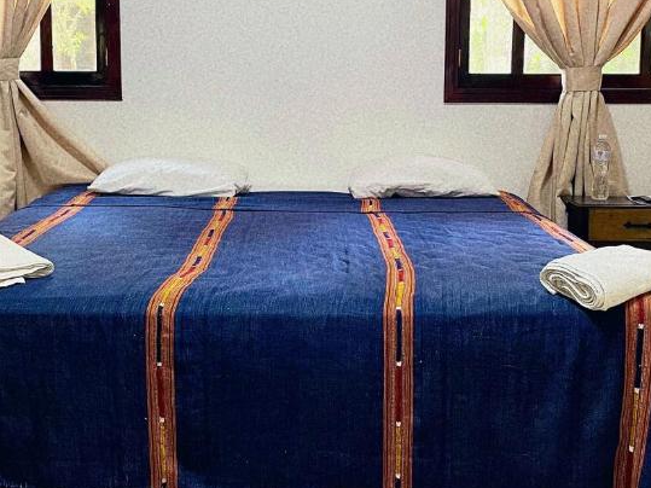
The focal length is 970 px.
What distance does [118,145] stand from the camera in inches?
170

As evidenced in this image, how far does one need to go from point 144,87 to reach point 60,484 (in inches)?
90.8

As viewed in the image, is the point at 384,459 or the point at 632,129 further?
the point at 632,129

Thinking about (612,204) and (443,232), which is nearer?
(443,232)

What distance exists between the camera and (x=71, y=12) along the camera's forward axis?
13.9 ft

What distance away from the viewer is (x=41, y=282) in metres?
2.46

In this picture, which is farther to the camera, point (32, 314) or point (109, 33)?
point (109, 33)

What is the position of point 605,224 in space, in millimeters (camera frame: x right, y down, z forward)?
(1125, -84, 3976)

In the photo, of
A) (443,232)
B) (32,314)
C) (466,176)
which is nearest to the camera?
(32,314)

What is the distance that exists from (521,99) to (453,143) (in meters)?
0.35

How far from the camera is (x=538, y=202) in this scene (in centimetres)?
428

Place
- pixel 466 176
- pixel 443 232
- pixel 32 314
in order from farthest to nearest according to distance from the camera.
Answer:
pixel 466 176, pixel 443 232, pixel 32 314

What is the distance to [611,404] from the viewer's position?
231 cm

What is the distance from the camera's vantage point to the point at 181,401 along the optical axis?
2320 mm

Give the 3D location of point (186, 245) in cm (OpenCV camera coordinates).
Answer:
(-42, 0, 295)

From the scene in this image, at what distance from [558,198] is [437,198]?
64cm

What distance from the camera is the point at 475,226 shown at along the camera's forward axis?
3.28m

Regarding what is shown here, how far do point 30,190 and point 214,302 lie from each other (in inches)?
89.0

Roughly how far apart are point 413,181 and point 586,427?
1.77 metres

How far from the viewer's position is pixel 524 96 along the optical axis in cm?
431

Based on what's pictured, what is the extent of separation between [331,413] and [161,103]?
7.65 feet

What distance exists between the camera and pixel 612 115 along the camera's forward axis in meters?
4.34

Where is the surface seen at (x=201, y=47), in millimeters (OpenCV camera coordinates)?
(-549, -866, 4230)
